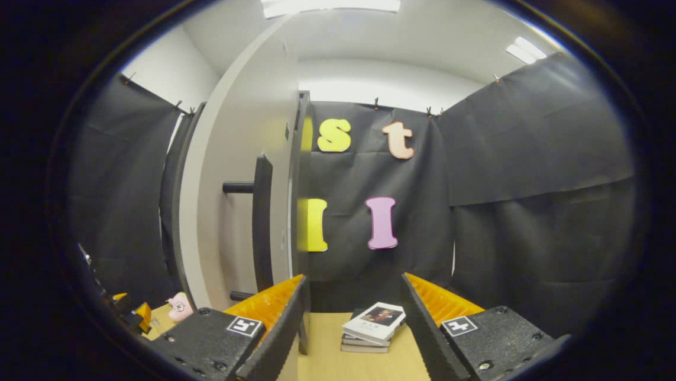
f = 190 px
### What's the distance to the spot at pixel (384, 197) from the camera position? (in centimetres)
87.9 cm

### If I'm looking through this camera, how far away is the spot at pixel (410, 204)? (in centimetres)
86.4 cm

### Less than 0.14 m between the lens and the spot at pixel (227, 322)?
Yes

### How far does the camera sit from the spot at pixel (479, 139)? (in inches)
26.0 in

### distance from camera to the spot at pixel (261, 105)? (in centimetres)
23.9 cm

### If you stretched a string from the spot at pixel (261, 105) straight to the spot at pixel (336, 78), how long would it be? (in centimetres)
114.0 cm

